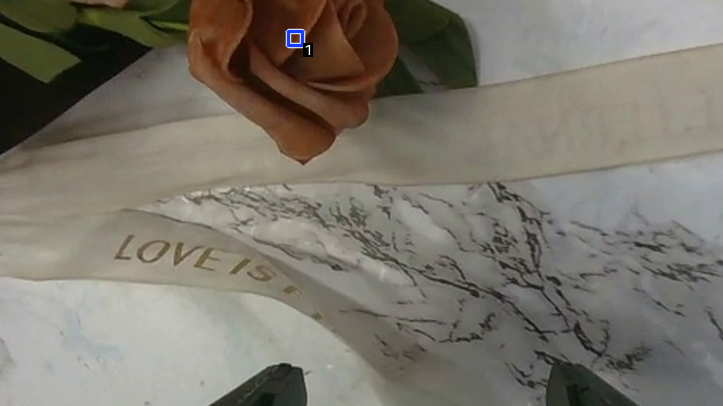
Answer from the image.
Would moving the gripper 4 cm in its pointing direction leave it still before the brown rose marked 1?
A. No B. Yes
A
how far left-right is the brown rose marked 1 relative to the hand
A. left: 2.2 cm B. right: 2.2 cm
A
